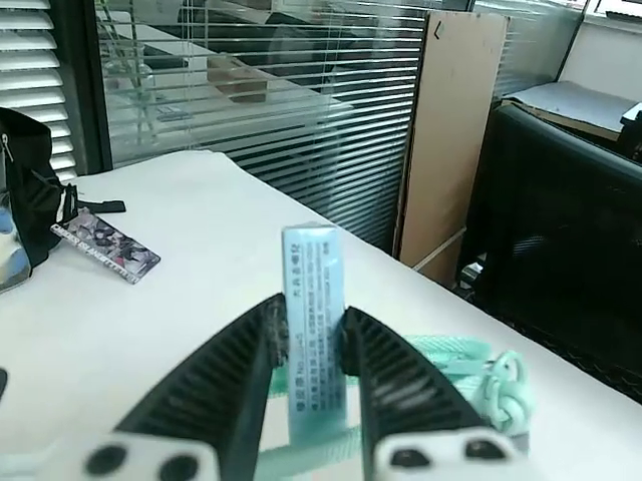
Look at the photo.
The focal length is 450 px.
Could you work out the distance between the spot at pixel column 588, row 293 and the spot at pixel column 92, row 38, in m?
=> The spot at pixel column 92, row 38 lies at a distance from the spot at pixel column 588, row 293 of about 0.677 metres.
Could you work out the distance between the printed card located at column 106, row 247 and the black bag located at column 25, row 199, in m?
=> The black bag located at column 25, row 199 lies at a distance from the printed card located at column 106, row 247 of about 0.086 metres.
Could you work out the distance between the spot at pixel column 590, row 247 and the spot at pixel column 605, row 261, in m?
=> The spot at pixel column 605, row 261 lies at a distance from the spot at pixel column 590, row 247 of about 0.021 metres.
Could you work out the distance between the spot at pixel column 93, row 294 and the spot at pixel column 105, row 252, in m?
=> The spot at pixel column 105, row 252 lies at a distance from the spot at pixel column 93, row 294 of about 0.048 metres.
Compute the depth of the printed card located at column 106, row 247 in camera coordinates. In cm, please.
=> The printed card located at column 106, row 247 is at a depth of 47.0 centimetres.
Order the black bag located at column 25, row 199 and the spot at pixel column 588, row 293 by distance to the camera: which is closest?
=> Looking at the black bag located at column 25, row 199 and the spot at pixel column 588, row 293, what sits nearer the lens is the black bag located at column 25, row 199.
